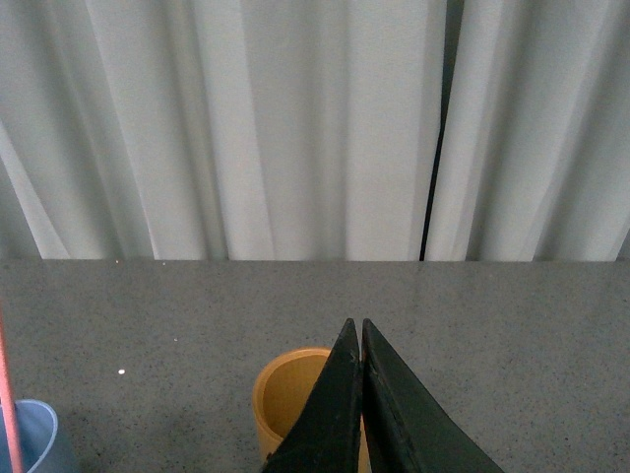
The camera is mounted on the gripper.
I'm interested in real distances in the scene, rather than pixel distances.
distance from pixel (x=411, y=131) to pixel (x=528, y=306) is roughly 11.4 in
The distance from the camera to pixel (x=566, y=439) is 14.4 in.
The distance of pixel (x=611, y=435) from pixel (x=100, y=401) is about 20.2 in.
